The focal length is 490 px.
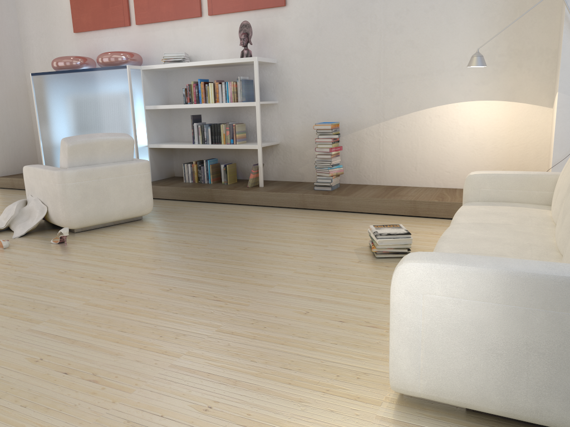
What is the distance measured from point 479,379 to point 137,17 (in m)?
6.10

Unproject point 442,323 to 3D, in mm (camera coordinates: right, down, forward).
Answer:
(508, 354, 1591)

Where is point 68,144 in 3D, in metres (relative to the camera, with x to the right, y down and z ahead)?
(-1.86, -0.59, 4.24)

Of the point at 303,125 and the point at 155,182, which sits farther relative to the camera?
the point at 155,182

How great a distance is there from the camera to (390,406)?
1.77m

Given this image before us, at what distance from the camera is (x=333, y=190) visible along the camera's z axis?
516cm

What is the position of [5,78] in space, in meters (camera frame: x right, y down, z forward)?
(-4.04, -1.95, 7.14)

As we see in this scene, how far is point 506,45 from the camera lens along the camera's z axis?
15.0ft

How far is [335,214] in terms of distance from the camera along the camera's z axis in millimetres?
4776

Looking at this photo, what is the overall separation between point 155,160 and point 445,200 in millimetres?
3592

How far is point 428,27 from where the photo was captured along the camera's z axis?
4.83 metres

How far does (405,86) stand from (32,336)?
4.07 metres

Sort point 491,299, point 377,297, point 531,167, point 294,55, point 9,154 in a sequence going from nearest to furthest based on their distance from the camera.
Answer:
point 491,299 < point 377,297 < point 531,167 < point 294,55 < point 9,154

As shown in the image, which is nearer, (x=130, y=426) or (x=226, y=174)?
(x=130, y=426)

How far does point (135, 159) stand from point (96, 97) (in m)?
1.65

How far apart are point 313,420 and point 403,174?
3887mm

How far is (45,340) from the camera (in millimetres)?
2371

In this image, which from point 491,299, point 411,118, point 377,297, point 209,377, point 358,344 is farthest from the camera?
point 411,118

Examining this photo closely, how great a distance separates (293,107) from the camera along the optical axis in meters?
5.64

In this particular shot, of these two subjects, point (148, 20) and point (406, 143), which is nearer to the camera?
point (406, 143)

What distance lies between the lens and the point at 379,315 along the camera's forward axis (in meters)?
2.52

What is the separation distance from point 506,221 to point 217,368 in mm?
1807

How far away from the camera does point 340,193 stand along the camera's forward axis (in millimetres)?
4995
